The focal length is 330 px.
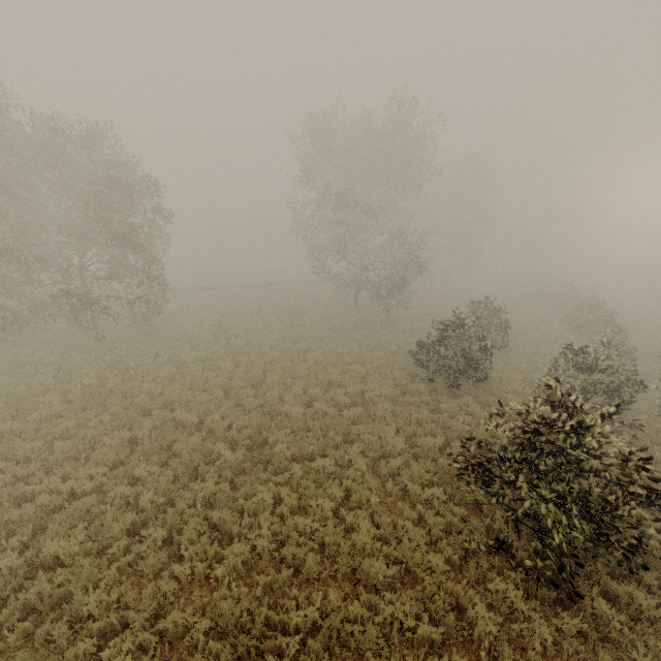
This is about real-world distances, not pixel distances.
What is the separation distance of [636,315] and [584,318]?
17461 millimetres

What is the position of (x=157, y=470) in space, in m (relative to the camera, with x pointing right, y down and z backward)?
(-4.73, 3.82, -9.03)

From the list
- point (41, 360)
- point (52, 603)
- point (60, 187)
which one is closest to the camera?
point (52, 603)

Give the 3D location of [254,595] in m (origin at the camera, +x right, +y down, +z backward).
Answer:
(-1.43, 4.98, -6.21)

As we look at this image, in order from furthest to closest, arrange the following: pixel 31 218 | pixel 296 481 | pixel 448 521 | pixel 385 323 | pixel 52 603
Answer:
pixel 385 323
pixel 31 218
pixel 296 481
pixel 448 521
pixel 52 603

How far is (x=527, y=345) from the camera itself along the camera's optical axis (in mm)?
22641

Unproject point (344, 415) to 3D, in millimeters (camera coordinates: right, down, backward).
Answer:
(521, 3182, -12344)

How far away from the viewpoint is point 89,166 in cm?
1778

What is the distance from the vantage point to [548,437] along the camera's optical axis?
591 centimetres

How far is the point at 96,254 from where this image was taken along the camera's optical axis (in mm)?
17156

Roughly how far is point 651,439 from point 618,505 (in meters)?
7.77

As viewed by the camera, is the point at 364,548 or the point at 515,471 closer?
the point at 515,471

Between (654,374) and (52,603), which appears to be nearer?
(52,603)

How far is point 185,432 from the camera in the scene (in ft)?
33.8

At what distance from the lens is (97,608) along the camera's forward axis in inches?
232

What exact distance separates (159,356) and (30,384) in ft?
17.3

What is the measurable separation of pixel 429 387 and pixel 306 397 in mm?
5660

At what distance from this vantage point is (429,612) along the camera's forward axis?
6.04 m

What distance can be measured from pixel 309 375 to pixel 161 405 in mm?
6638

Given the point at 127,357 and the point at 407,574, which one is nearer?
the point at 407,574
